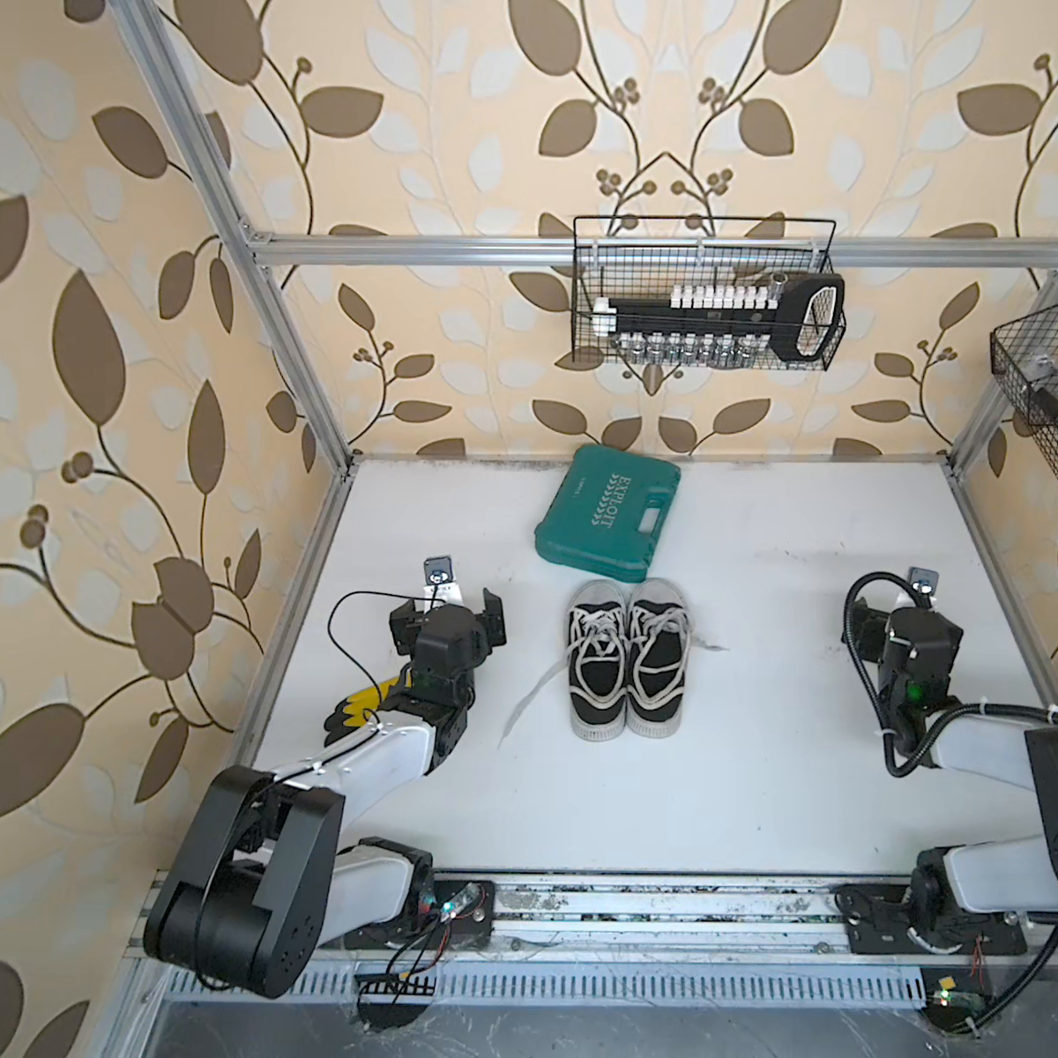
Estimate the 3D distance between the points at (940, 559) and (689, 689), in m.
0.501
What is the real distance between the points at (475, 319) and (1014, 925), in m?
1.082
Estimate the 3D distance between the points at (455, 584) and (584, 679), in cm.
22.2
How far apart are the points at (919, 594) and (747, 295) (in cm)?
43.0
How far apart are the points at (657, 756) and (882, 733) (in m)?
0.301
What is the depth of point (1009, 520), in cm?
117.9
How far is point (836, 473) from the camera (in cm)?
123.2
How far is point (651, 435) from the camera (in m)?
1.229
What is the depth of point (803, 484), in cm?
119.5
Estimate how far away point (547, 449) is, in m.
1.218
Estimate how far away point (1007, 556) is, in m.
1.144
